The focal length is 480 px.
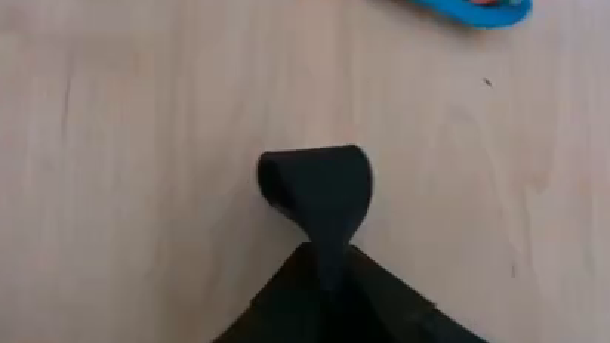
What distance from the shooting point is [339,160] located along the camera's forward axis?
10.2 centimetres

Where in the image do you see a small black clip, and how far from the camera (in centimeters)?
(314, 185), 9.7 centimeters

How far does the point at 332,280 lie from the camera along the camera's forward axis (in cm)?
9.1

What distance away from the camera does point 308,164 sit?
0.325ft

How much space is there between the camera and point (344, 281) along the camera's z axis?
0.291 ft

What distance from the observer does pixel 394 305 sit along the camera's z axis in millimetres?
75

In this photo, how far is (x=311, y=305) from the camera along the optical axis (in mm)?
76
